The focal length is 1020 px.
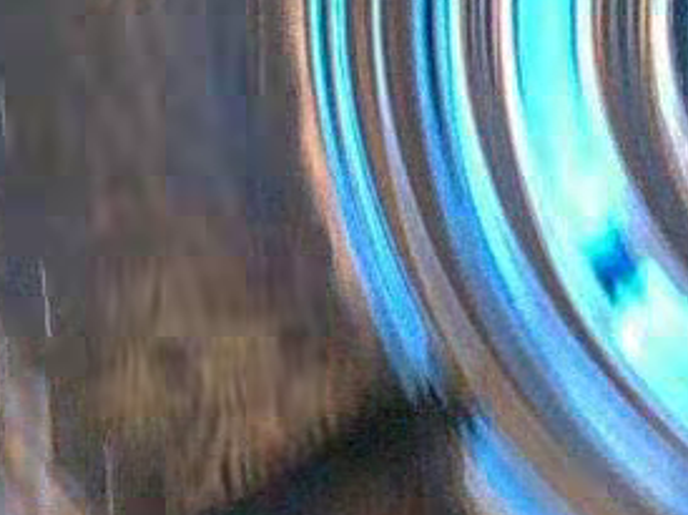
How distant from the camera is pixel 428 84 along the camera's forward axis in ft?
1.464

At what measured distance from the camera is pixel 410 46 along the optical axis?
0.442 meters

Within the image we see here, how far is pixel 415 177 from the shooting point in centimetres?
45.2

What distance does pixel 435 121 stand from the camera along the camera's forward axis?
0.450 meters
